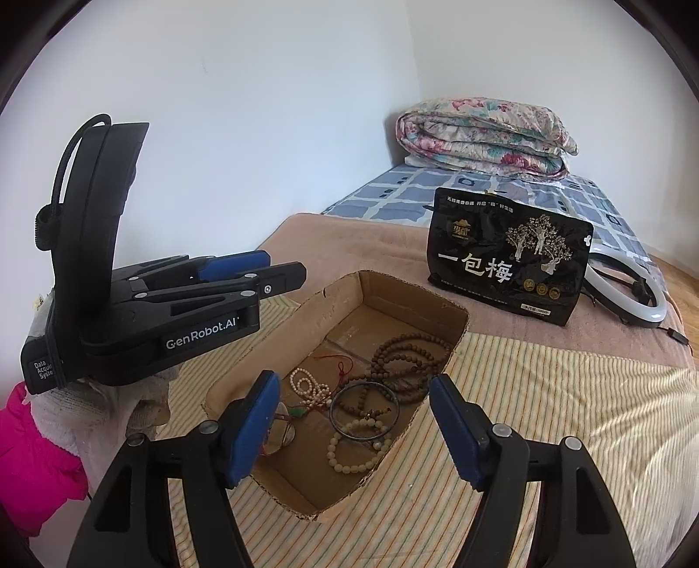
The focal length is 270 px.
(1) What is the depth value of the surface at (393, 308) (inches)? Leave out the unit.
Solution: 13.9
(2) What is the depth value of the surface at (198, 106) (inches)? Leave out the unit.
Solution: 13.5
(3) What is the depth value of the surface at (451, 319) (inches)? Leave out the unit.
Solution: 11.5
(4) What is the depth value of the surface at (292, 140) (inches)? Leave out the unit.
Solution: 22.9
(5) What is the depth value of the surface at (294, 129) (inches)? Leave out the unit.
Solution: 22.4
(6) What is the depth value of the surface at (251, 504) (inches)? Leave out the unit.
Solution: 7.9
